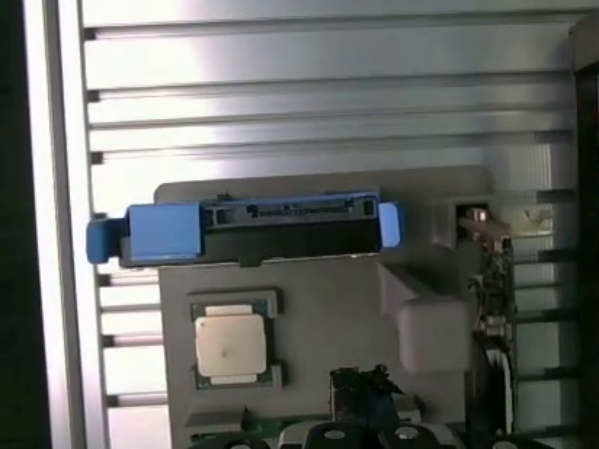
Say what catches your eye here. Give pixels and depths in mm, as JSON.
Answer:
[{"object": "hard drive", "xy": [255, 233], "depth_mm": 221}, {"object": "tray", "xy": [336, 286], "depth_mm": 370}]

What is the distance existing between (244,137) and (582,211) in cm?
22.1

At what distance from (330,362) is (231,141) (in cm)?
15.7

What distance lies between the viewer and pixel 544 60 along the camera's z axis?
0.36m

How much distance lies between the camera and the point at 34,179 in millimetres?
379

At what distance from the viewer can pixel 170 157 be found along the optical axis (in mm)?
377

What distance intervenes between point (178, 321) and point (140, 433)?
0.267 feet

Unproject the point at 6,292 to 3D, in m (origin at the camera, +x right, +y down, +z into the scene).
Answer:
(-0.611, 0.143, 1.232)

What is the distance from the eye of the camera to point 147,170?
0.38 metres

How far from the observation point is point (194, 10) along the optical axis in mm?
371

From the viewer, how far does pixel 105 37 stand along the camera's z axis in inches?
14.80

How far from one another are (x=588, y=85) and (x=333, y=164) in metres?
0.17

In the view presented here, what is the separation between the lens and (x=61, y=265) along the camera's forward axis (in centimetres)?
37.9

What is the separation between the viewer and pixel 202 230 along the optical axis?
0.719 ft

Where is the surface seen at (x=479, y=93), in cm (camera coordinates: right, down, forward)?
(11.8, -8.6, 36.8)
